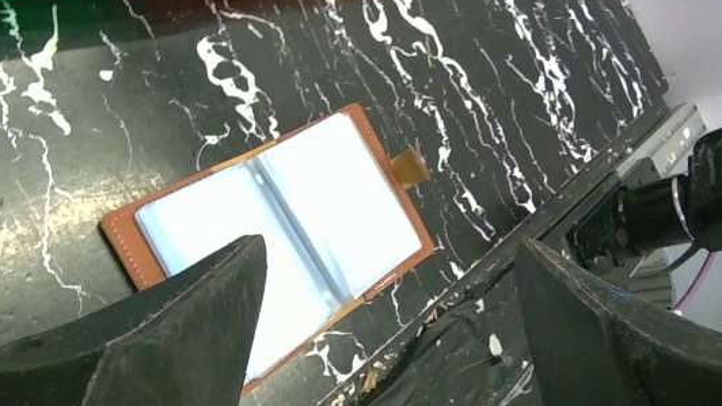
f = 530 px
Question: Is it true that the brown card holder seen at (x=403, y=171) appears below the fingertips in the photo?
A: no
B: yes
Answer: A

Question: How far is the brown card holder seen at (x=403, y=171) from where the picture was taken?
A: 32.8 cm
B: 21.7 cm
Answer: A

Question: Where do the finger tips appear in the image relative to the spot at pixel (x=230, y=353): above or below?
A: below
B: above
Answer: B

